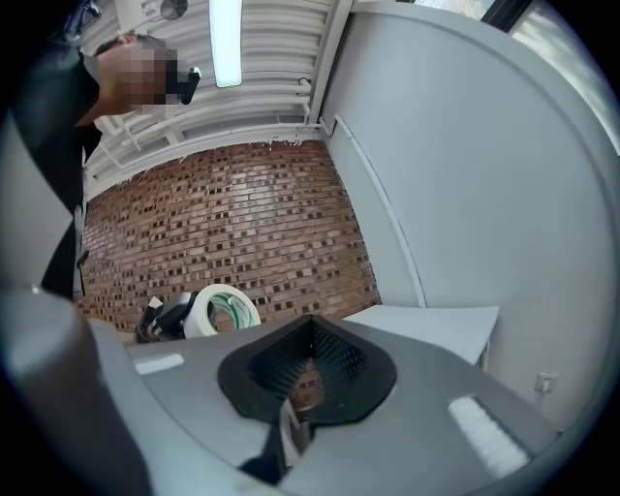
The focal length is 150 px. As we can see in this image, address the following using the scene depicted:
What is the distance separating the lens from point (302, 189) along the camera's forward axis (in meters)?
1.18

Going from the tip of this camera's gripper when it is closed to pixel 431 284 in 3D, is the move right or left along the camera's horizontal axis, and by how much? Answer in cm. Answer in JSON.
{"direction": "right", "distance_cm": 61.1}

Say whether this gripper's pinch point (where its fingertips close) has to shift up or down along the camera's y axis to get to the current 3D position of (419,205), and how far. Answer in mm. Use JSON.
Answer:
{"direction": "up", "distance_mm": 245}

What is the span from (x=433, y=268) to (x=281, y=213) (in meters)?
1.03

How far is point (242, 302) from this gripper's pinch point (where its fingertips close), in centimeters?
15.9

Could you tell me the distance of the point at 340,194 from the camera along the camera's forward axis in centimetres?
124.6

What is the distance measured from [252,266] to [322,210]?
0.68 m

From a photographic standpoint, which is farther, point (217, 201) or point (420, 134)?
point (217, 201)

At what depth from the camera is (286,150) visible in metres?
1.28

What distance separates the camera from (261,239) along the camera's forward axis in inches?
39.48

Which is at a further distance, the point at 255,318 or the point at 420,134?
the point at 420,134

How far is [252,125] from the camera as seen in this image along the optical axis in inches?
53.59

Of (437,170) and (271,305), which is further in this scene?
(271,305)

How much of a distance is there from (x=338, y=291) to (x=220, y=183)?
1.28 meters

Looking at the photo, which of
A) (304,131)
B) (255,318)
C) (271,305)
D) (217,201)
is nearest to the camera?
(255,318)

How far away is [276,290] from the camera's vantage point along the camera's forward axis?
933 mm

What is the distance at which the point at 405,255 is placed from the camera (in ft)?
2.43

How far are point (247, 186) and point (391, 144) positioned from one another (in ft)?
3.52

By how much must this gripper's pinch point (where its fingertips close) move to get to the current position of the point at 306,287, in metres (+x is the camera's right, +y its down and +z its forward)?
(-0.039, 0.240, 0.869)

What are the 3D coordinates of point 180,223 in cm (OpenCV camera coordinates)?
(-103.3, -16.5, 90.3)

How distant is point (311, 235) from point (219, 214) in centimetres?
72.4

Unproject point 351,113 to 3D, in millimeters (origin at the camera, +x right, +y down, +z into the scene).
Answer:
(295, -1023, 900)

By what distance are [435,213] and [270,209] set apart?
40.89 inches

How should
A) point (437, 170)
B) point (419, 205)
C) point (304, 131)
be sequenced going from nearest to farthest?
point (437, 170), point (419, 205), point (304, 131)

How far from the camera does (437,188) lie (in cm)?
50.8

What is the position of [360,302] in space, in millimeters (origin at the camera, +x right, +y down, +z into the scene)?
(353, 434, 1017)

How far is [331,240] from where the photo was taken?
110.6 centimetres
